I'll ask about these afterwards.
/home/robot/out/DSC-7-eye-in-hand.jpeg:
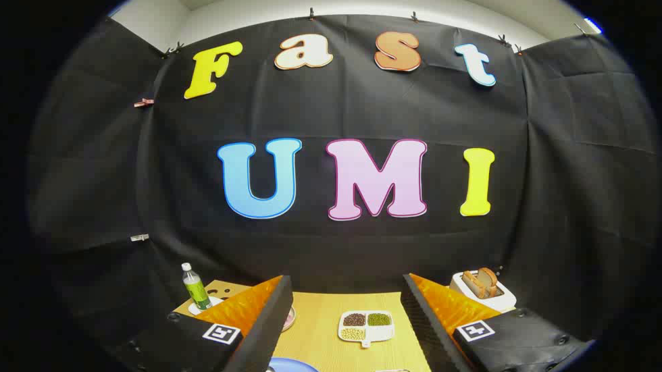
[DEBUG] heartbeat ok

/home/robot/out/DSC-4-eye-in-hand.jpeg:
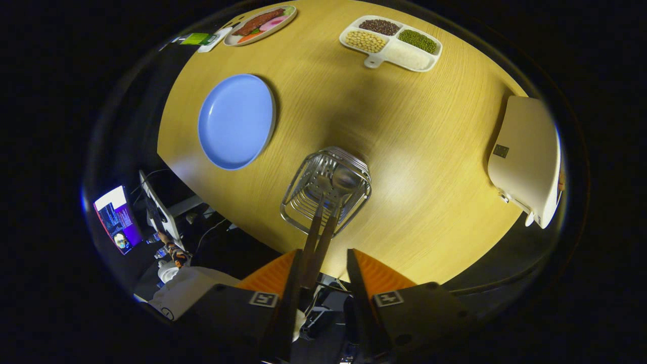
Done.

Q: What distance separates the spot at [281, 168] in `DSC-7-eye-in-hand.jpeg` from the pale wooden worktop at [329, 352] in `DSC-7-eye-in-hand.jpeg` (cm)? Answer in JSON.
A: {"estimate_cm": 69.2}
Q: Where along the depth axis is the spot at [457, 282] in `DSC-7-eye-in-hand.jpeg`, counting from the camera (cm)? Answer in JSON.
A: {"estimate_cm": 46.3}
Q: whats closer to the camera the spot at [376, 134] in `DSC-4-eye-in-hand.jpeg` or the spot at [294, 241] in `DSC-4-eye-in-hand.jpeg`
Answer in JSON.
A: {"estimate": "spot at [376, 134] in `DSC-4-eye-in-hand.jpeg`"}
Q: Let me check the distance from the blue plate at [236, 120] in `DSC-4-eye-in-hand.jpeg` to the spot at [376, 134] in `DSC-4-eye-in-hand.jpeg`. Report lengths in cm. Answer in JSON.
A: {"estimate_cm": 25.2}
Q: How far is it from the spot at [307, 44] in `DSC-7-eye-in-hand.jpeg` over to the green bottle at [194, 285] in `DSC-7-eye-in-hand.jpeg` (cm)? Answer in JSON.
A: {"estimate_cm": 111.2}
